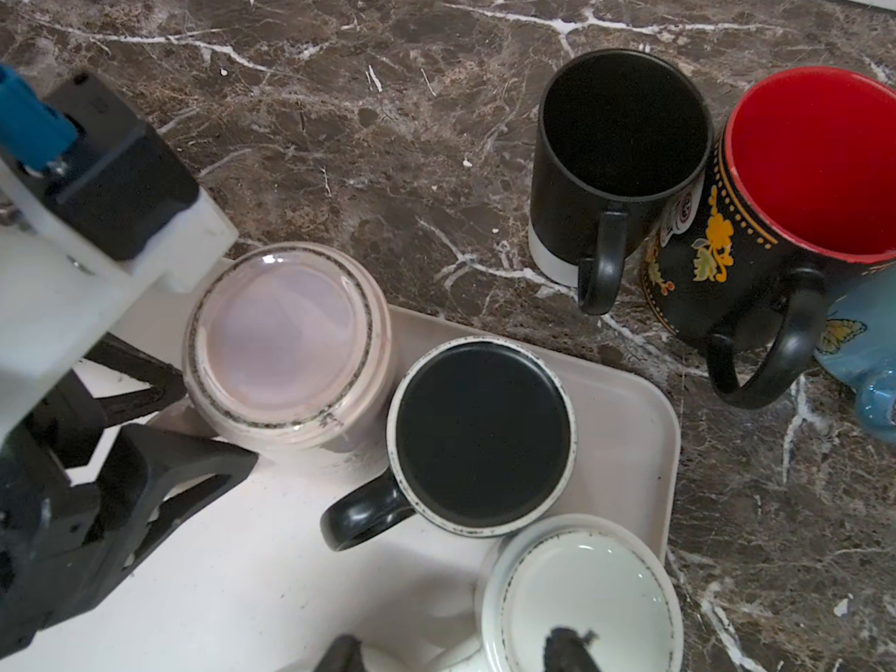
Which way, leftward or rightward in the camera's view, must the pink mug at 288,342 be slid to knock into the white mug at 587,598? rightward
If the pink mug at 288,342 got shoved away from the white mug at 587,598, would it move to the right from the camera's view? no
